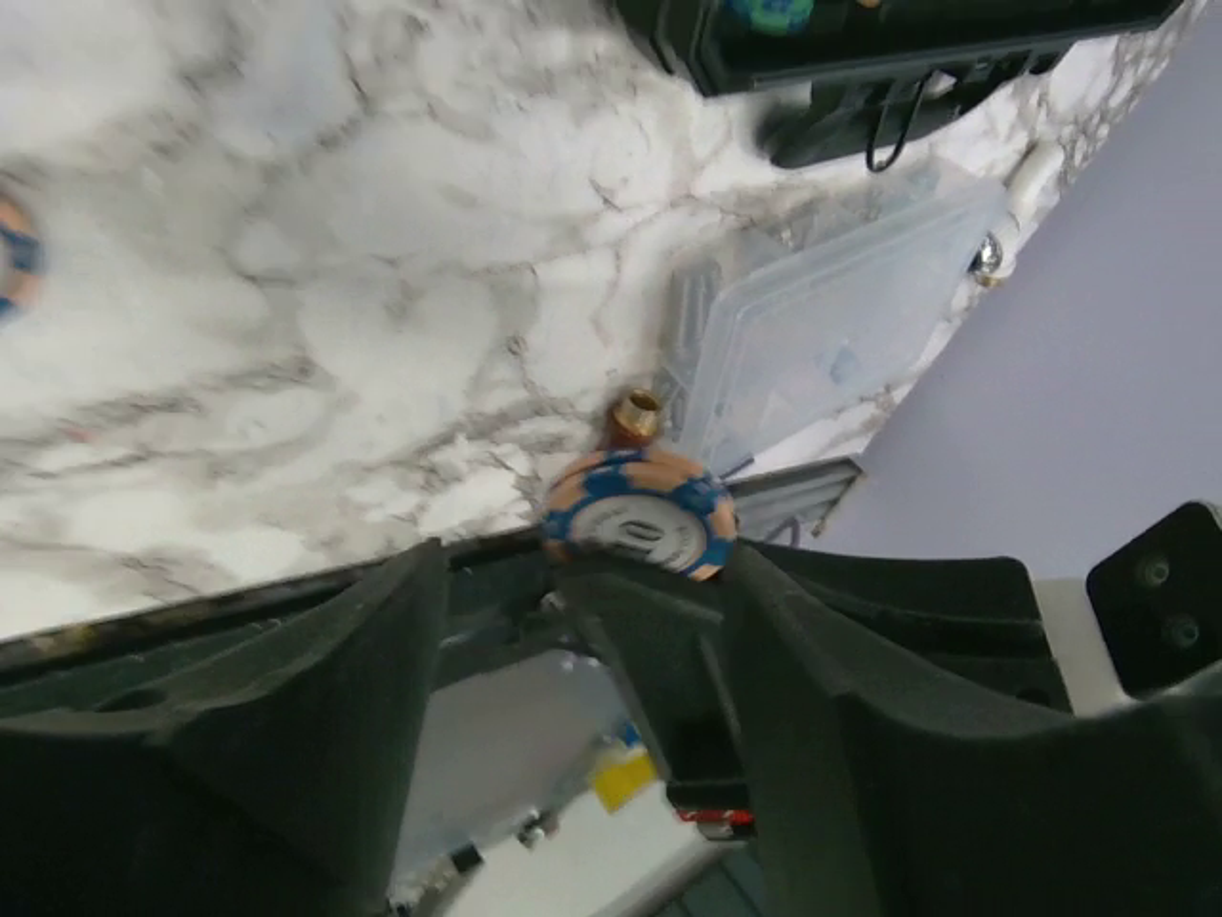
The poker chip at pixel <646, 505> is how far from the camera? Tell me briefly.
6 inches.
